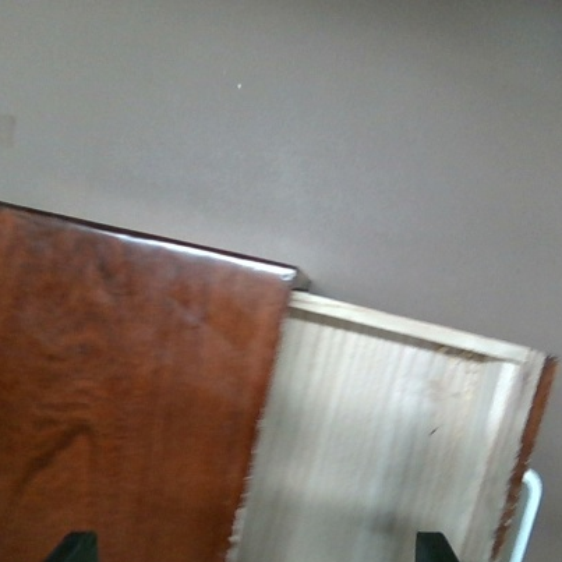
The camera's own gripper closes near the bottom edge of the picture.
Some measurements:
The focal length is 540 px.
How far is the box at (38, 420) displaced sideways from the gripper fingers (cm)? 13.7 cm to the left, roughly.
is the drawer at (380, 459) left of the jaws No
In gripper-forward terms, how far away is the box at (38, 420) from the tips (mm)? Around 149 mm forward.
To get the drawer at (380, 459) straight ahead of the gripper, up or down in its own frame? It's down in the gripper's frame.
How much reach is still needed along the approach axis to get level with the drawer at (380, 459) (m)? 0.228 m in the pointing direction.
